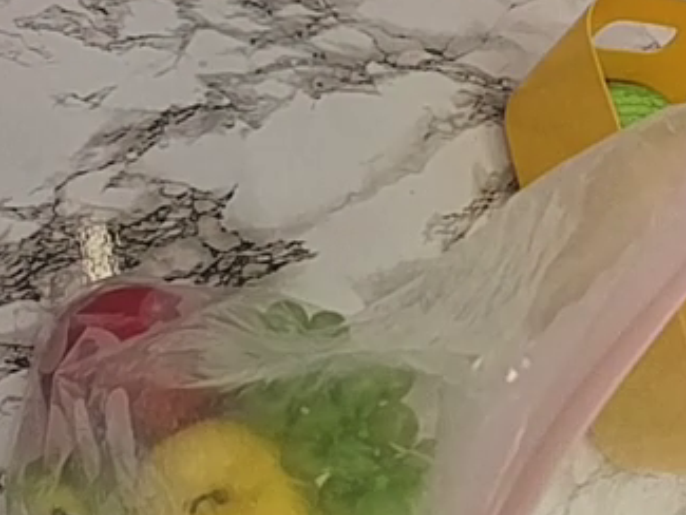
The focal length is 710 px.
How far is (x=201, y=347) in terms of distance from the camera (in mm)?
298

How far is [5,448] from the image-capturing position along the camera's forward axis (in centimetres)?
30.8

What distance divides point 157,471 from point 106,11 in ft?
0.892

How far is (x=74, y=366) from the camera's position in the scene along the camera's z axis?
29.8cm

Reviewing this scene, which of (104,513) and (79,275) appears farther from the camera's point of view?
(79,275)

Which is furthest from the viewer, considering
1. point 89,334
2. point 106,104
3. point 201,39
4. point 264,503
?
point 201,39

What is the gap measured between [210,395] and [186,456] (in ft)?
0.089

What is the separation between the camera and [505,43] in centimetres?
50.6

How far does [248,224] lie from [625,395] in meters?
0.235

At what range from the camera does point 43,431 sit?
294mm

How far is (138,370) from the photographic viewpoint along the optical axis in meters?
0.282

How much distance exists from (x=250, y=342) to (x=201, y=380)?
3.5cm

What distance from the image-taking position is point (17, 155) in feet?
1.152

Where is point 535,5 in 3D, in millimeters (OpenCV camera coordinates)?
(152, -203, 533)

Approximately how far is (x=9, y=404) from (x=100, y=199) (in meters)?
0.115

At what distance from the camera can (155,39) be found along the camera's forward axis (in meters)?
0.400

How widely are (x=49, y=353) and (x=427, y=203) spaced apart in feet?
0.784

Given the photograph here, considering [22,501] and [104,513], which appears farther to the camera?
[22,501]

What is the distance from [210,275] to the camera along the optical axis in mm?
372

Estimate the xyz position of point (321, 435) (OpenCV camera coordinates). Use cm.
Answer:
(-0.8, 6.4, 25.3)

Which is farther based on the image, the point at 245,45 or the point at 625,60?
the point at 625,60

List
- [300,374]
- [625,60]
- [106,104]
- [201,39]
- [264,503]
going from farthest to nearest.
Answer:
[625,60], [201,39], [106,104], [300,374], [264,503]

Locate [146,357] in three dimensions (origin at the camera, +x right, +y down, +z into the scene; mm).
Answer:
(-82, 42, 288)
